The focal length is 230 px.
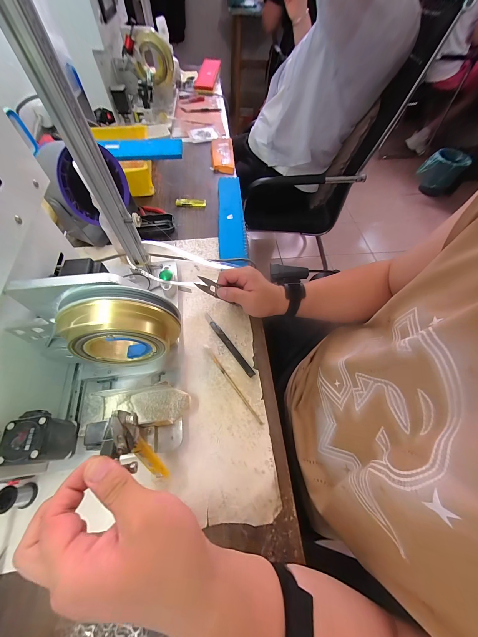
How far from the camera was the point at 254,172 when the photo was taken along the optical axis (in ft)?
2.75

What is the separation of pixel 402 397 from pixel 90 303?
32.6 cm

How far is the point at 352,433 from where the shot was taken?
0.29 metres

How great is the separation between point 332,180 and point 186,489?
0.95 metres

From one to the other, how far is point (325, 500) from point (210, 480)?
0.524 feet

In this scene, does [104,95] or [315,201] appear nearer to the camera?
[104,95]

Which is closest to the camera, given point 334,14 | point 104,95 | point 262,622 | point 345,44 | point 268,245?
point 262,622

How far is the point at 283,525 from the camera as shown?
0.958ft

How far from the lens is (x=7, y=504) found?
0.881 ft

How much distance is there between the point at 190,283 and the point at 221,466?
11.75 inches

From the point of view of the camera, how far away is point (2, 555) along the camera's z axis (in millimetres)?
270

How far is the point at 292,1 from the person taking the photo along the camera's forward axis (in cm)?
64.7

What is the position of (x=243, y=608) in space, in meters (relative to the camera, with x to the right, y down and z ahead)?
(0.003, 0.213, 0.166)

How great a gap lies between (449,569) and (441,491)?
5.5 cm

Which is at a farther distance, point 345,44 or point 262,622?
point 345,44

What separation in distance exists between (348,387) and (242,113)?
7.378 feet

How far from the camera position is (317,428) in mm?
363

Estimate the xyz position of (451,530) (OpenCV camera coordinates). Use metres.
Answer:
(0.153, 0.153, 0.164)

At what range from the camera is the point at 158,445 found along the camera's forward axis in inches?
12.39

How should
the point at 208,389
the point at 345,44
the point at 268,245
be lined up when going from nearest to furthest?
the point at 208,389 → the point at 345,44 → the point at 268,245

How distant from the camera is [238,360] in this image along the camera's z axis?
15.49 inches

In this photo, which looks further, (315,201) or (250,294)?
(315,201)

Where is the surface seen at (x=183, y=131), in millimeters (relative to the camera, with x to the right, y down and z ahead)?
(-183, -612, 741)
